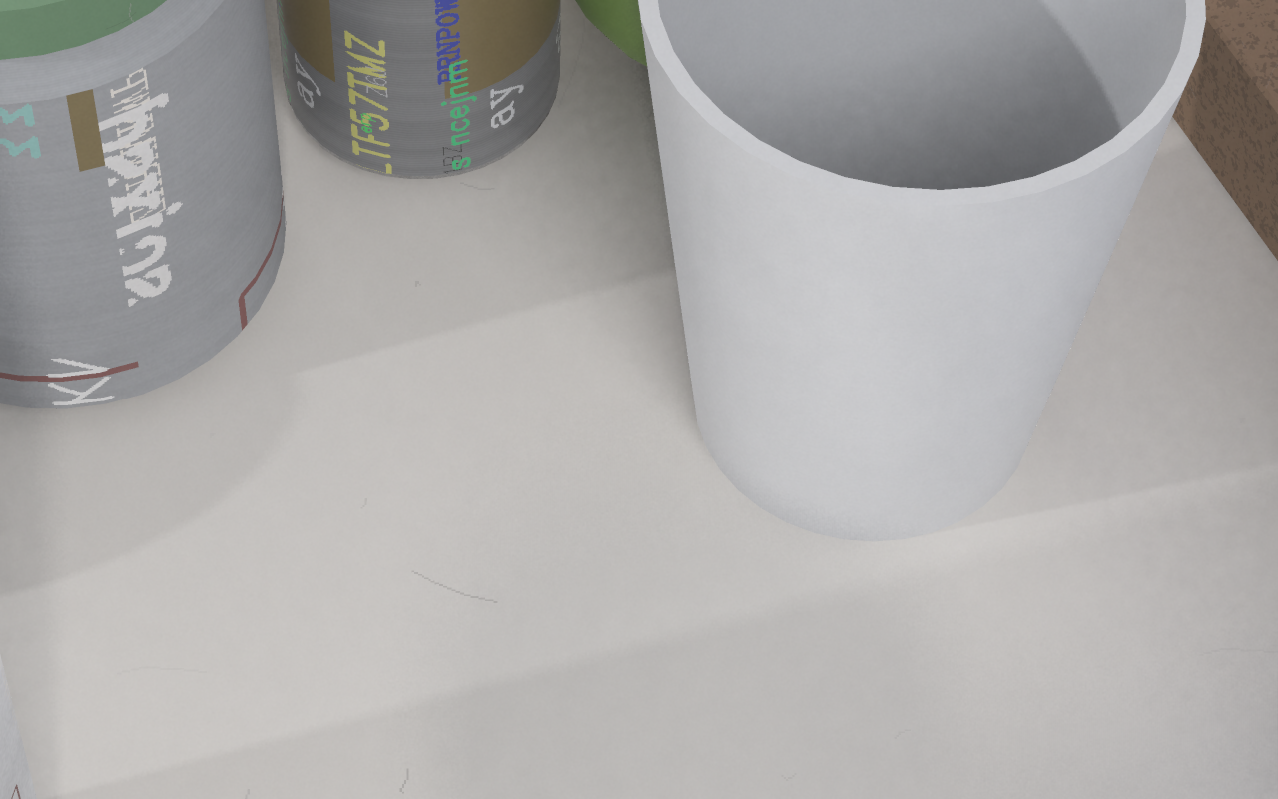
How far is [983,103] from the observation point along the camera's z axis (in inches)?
23.02

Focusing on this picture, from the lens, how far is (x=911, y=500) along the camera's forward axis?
0.578m

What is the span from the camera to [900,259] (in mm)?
507

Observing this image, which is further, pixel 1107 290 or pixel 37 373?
pixel 1107 290

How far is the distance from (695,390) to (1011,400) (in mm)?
61

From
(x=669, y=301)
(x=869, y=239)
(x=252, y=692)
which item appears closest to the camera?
(x=869, y=239)

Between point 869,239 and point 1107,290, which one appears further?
point 1107,290

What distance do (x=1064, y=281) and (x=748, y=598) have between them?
0.298 ft

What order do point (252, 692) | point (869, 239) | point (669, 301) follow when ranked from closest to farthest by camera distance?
point (869, 239), point (252, 692), point (669, 301)

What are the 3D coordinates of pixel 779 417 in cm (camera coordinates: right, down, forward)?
(2.3, 0.3, 56.2)

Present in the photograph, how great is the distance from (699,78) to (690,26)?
14 mm

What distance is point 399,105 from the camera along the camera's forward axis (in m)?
0.614

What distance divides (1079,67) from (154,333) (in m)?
0.166

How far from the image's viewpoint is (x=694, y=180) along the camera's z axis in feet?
1.709

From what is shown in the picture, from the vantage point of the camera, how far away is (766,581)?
58.6cm

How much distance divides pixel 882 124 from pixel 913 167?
1.1cm

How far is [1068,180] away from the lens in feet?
1.628

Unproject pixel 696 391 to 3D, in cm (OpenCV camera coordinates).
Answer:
(1.0, -0.1, 59.0)

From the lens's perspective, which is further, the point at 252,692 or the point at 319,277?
the point at 319,277

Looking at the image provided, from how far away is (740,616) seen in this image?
582 mm

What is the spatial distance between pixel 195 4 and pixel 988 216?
0.135 metres

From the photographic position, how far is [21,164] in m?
0.540

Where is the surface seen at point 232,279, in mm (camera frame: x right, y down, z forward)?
(-72, -21, 593)
